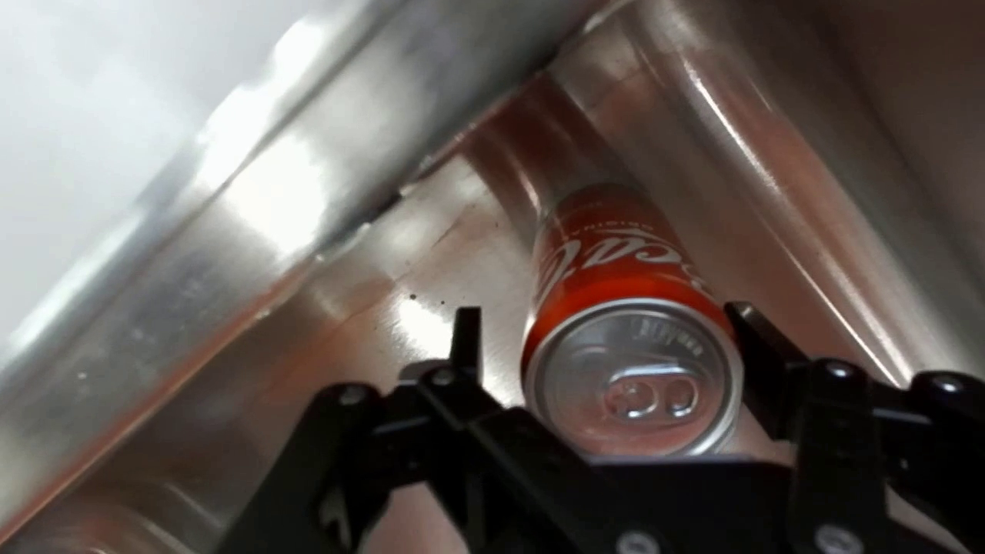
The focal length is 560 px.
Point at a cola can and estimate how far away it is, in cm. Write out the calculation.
Location: (616, 269)
Opposite edges: (528, 319), (726, 319)
Apparent size = 726 - 528 = 198 px
Actual size ≈ 4.9 cm
Depth = focal length · actual size / apparent size = 560 · 4.9 / 198 = 13.9 cm
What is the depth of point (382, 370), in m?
0.261
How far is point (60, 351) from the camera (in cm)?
13.3
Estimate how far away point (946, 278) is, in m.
0.194
